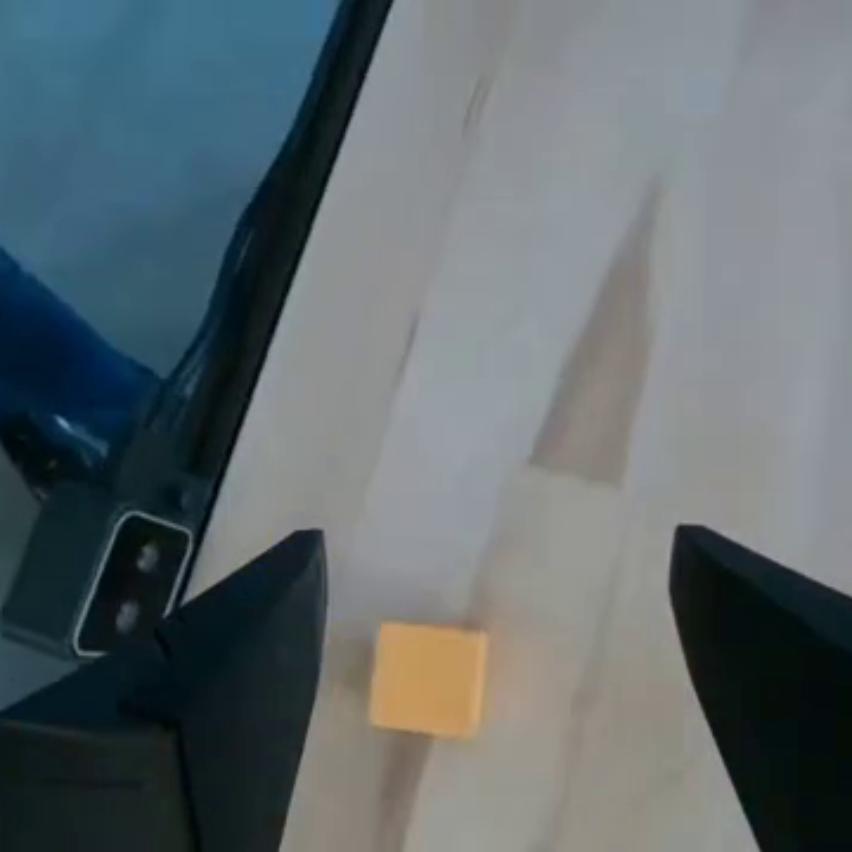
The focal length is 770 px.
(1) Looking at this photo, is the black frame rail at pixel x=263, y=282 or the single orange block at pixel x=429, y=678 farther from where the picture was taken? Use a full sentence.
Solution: As for the black frame rail at pixel x=263, y=282 and the single orange block at pixel x=429, y=678, the farther away is the black frame rail.
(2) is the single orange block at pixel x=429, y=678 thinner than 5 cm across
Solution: yes
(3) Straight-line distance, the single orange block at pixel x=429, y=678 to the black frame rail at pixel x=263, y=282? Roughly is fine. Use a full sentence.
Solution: Measured in 3D, the distance from the single orange block at pixel x=429, y=678 to the black frame rail at pixel x=263, y=282 is 16 cm.
